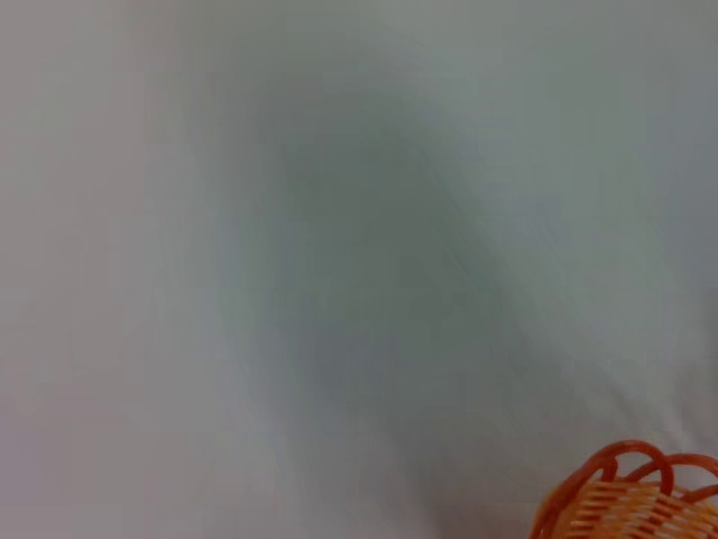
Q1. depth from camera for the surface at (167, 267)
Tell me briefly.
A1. Estimated at 25.0 cm.

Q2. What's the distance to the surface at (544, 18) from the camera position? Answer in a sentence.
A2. I'd estimate 36.3 cm.

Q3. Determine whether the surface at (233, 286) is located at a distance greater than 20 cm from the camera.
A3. yes

